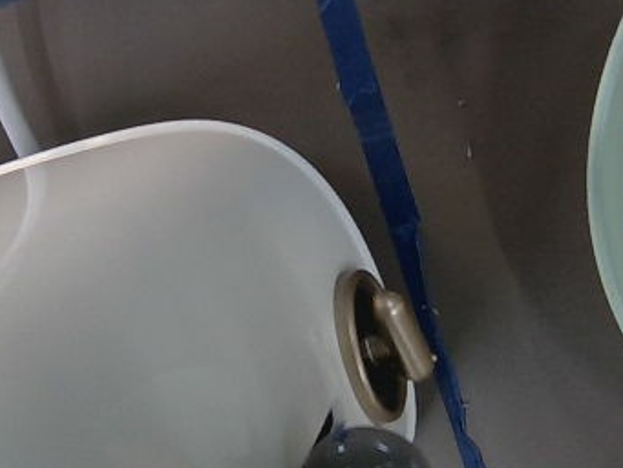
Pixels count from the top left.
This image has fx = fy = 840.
Can you tell how far the beige knob is from the camera? If it isn't there, say none. 8.2 inches from the camera.
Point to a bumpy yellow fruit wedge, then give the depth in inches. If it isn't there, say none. none
